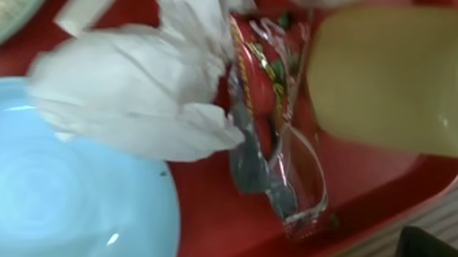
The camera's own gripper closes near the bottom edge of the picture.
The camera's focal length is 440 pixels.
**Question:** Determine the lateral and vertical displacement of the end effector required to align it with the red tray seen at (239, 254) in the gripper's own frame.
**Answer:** right by 2.4 cm / down by 11.2 cm

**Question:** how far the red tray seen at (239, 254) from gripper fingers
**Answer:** 15.6 cm

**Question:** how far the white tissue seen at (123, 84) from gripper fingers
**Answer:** 7.1 cm

